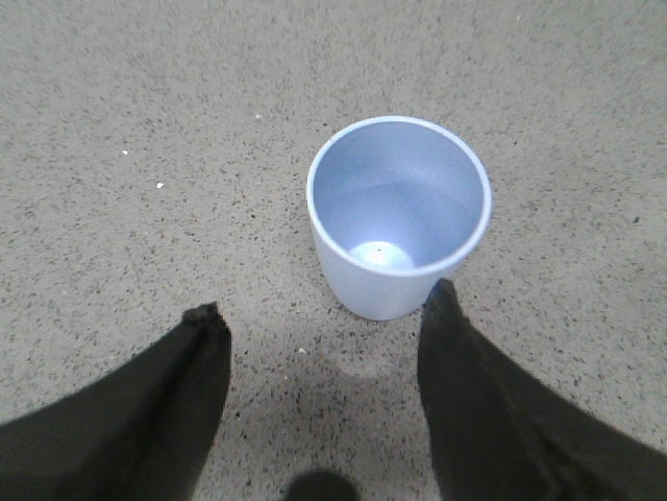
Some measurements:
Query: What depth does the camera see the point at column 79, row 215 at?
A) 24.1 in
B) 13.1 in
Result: B) 13.1 in
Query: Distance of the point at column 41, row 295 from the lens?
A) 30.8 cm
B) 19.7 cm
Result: A) 30.8 cm
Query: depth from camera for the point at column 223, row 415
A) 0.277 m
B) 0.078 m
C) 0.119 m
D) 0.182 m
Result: A) 0.277 m
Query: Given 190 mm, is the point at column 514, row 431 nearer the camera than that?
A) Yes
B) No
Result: A) Yes
